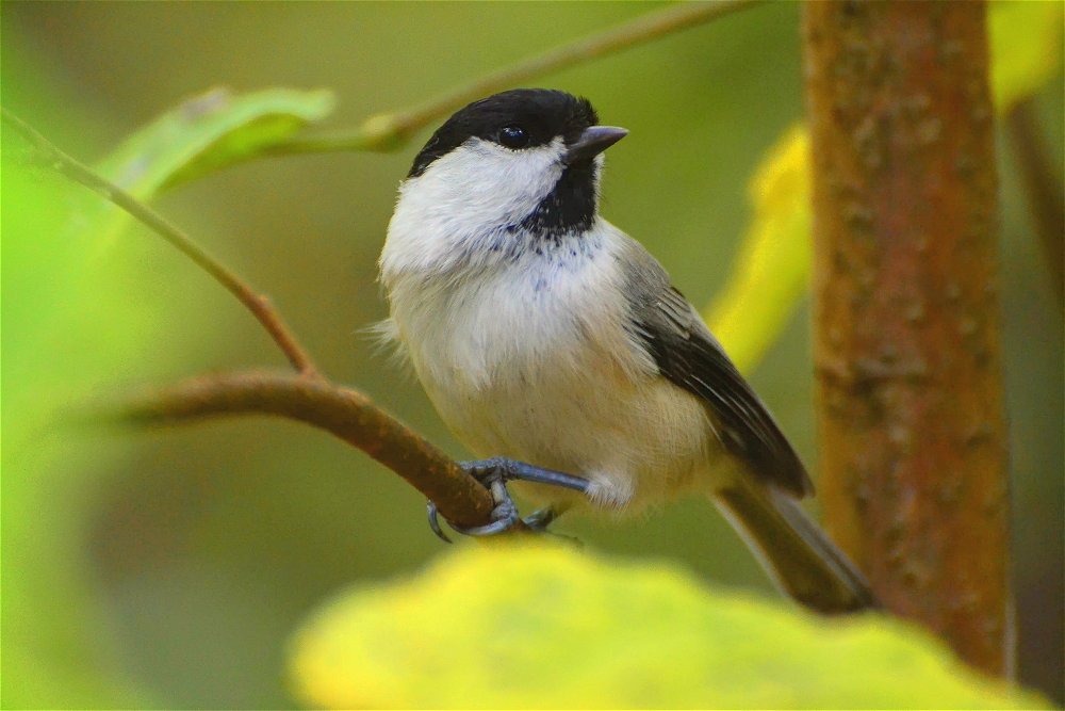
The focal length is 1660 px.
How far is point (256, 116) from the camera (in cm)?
17.9
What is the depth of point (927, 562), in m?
0.198
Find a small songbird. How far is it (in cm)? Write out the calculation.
Location: (579, 344)
Edges: (418, 157), (814, 609)
Apparent size = √((814 − 418)² + (609 − 157)²) = 601 px
Actual size ≈ 8.2 cm
Depth = focal length × actual size ÷ apparent size = 1660 × 8.2 ÷ 601 = 22.6 cm
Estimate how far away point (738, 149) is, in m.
0.307
